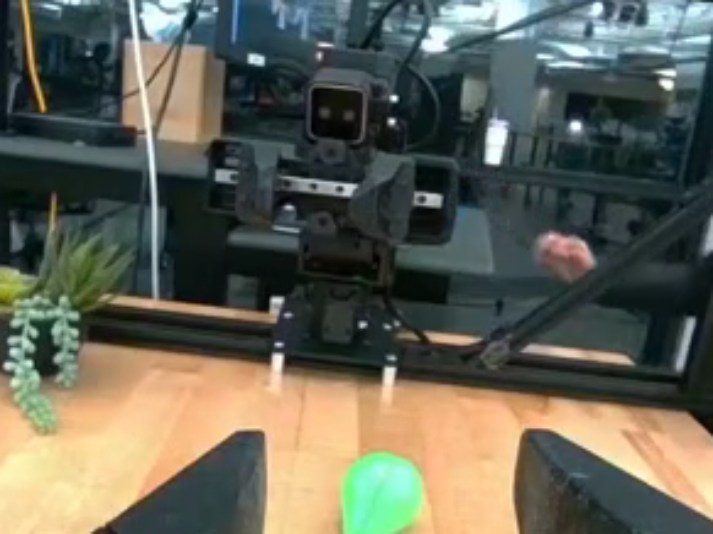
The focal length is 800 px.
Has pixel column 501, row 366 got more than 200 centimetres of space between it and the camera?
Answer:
No
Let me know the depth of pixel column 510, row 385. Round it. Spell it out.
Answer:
Seventy-seven centimetres
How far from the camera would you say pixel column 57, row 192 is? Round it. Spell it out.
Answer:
One hundred nine centimetres
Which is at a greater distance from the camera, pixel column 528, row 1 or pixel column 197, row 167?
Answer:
Pixel column 528, row 1
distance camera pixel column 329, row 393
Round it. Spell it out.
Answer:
Seventy centimetres
